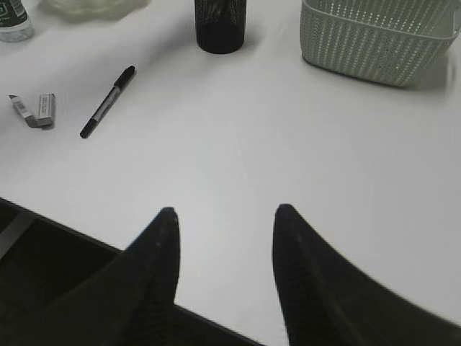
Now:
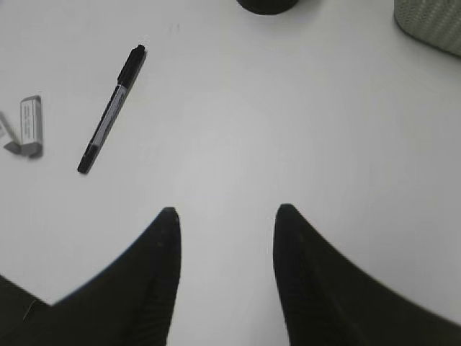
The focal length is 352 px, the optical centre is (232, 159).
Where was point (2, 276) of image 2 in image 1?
[7, 204]
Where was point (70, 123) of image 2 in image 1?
[77, 109]
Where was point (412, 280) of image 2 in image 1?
[321, 190]
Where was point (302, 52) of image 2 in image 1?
[242, 72]
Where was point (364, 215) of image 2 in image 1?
[287, 155]
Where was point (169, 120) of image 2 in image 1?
[150, 107]
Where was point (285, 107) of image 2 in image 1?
[232, 99]
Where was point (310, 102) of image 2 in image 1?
[248, 96]
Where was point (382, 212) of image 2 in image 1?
[298, 153]
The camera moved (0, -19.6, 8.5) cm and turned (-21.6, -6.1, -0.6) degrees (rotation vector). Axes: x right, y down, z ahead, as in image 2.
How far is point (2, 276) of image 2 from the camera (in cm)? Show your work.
Match in image 1: (7, 204)
Lens distortion: small
With the camera's turn undone = (7, 204) rotated by (21.6, 6.1, 0.6) degrees = (52, 68)
Shift in y = 68 - 276 = -208 px
Pixels from centre = 68 - 159 = -91 px
Depth = (focal length * move down - pixels from centre * move ahead) / shift = (352 * (-19.6) - (-91) * 8.5) / (-208) = (-6899.2 - (-773.5)) / (-208) = -6125.7 / (-208) = 29.5 cm
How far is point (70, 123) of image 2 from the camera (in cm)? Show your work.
Match in image 1: (77, 109)
Lens distortion: small
With the camera's turn undone = (77, 109) rotated by (21.6, 6.1, 0.6) degrees = (104, -38)
Shift in y = -38 - 123 = -161 px
Pixels from centre = -38 - 159 = -197 px
Depth = (focal length * move down - pixels from centre * move ahead) / shift = (352 * (-19.6) - (-197) * 8.5) / (-161) = (-6899.2 - (-1674.5)) / (-161) = -5224.7 / (-161) = 32.5 cm
